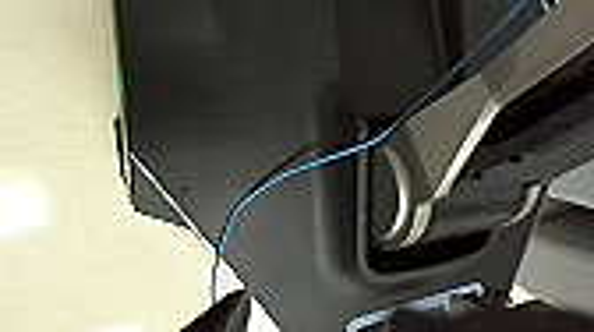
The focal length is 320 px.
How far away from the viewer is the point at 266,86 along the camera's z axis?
330 mm

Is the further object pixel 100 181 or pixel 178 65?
pixel 100 181

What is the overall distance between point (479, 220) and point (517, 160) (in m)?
0.128

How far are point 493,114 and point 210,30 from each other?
262 millimetres

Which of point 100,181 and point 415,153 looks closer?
point 415,153

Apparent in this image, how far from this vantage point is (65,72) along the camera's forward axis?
1.706ft

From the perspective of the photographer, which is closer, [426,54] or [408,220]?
[408,220]

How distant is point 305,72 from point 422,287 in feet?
0.995

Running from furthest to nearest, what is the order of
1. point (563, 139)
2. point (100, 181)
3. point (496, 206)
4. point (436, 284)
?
point (100, 181) > point (436, 284) > point (496, 206) > point (563, 139)

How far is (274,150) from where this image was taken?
0.331 meters

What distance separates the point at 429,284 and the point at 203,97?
1.168 ft

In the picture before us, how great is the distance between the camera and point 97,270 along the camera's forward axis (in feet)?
1.927

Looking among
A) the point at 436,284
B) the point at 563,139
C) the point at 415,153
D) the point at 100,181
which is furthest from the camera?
the point at 100,181

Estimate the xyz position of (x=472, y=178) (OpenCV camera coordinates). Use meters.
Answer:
(0.145, 0.010, 0.265)

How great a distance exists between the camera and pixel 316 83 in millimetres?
344

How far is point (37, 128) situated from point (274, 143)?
44.1cm

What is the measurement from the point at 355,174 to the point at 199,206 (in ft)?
0.518

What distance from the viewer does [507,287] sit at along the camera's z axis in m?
0.476

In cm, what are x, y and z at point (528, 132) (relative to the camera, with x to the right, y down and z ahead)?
(15.7, -2.3, 21.7)

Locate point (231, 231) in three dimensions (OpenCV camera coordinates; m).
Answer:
(-0.065, 0.066, 0.321)

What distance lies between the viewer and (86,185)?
21.90 inches

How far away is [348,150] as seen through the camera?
31.4 cm

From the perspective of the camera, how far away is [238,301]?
0.359ft
